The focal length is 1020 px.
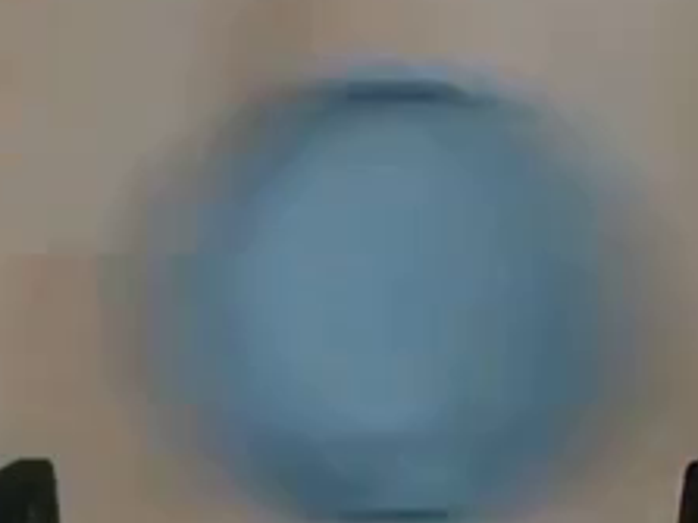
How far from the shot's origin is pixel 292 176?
222 millimetres

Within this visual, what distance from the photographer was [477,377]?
0.212 meters

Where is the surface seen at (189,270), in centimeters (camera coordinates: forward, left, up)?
(22.5, 3.5, -0.2)

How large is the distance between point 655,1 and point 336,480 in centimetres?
11.8

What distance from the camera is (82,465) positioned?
22.6 cm

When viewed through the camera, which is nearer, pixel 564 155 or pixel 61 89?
pixel 564 155

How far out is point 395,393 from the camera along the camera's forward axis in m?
0.214

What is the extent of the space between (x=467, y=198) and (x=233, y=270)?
5.3 cm

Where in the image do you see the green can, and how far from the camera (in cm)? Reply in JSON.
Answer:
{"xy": [386, 292], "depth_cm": 21.6}

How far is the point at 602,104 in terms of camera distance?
0.694ft

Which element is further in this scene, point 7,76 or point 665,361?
point 7,76

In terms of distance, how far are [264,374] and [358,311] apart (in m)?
0.025

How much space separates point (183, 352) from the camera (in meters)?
0.223

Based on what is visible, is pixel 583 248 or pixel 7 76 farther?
pixel 7 76

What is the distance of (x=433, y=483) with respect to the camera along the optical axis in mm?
212

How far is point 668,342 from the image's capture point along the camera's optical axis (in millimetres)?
206

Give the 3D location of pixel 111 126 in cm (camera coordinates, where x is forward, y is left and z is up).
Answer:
(23.0, 5.4, 3.0)
